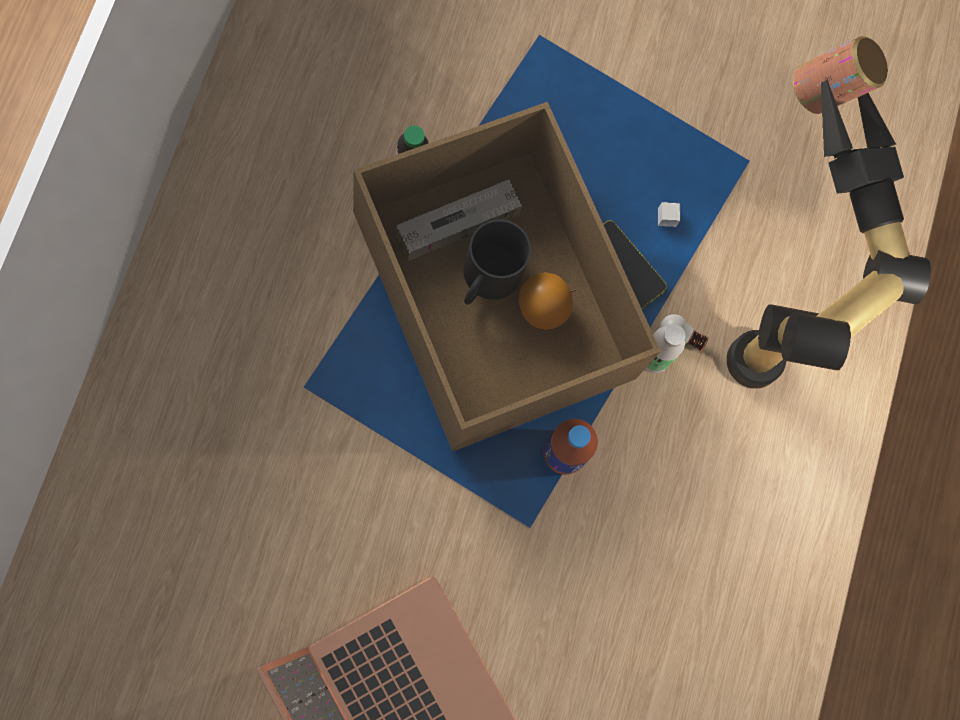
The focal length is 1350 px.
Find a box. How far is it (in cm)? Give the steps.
Position in the image: (457, 219)
Edge pixels: (400, 243), (516, 195)
Size in pixels = sqrt((516 - 400)**2 + (243 - 195)**2) = 126 px
Physical size ~ 19.3 cm
Depth = focal length * physical size / size in pixels = 1350 * 19.3 / 126 = 206.8 cm
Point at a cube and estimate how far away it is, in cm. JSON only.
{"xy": [669, 214], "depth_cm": 207.9}
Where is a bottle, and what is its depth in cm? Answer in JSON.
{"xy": [667, 347], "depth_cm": 193.8}
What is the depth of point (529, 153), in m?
2.109
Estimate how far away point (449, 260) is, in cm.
205.5
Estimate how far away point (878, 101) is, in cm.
219.4
